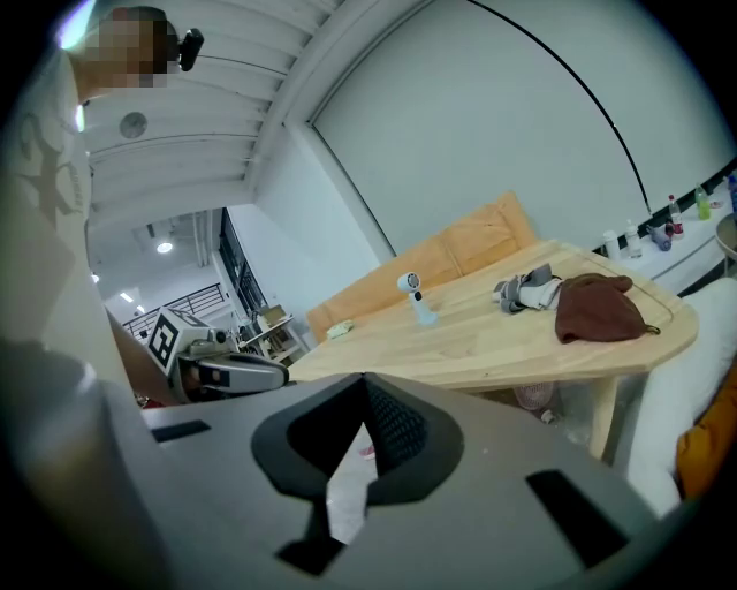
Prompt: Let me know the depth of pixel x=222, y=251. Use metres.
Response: 4.892 m

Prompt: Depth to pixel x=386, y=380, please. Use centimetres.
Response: 9.4 cm

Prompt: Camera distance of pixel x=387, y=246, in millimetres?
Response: 1316 mm

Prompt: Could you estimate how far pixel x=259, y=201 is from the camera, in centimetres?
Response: 187.1 cm

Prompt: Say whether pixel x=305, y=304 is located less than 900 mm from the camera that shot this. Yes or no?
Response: No

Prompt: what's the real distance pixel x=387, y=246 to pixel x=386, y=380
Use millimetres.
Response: 1295 mm

